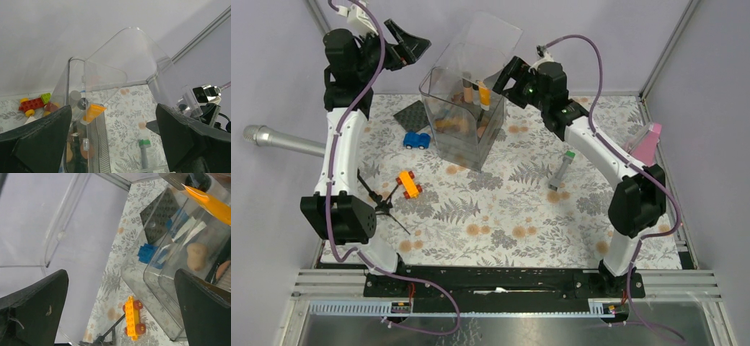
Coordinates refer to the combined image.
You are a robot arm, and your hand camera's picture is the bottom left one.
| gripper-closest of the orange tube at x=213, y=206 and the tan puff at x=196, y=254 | the orange tube |
